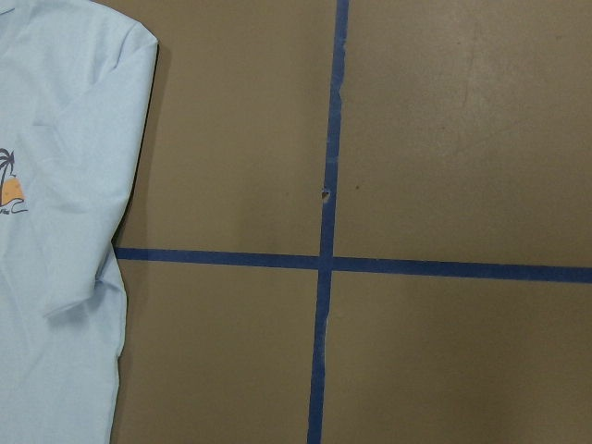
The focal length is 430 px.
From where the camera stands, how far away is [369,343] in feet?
0.96

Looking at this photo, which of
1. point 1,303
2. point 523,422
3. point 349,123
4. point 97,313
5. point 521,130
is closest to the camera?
point 523,422

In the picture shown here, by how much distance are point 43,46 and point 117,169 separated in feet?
0.57

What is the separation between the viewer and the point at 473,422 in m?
0.27

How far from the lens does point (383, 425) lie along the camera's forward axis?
283 millimetres

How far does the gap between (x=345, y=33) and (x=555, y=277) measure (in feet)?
0.77

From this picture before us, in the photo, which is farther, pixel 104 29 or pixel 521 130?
pixel 104 29

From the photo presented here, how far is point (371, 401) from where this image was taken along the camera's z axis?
28.8cm

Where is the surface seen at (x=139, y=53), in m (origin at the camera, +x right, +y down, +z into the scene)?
(-0.140, -0.148, 0.378)

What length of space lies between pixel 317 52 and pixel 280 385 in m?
0.26

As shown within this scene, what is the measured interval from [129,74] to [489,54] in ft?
0.97

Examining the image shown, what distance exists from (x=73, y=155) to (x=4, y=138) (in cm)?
10.1

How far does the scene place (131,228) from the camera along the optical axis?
0.36 m

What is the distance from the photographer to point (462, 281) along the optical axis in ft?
0.94

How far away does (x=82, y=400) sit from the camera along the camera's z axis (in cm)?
34.3

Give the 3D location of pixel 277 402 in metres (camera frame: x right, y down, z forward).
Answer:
(-0.014, 0.129, 0.304)

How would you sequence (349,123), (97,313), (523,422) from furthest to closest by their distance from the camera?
(97,313), (349,123), (523,422)

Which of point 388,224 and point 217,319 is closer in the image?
point 388,224

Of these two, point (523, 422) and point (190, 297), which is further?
point (190, 297)

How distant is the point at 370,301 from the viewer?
299 mm

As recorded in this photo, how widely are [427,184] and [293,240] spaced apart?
0.344 ft

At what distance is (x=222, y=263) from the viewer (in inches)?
13.11

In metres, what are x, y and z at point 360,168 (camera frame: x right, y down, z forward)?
(0.047, -0.038, 0.317)
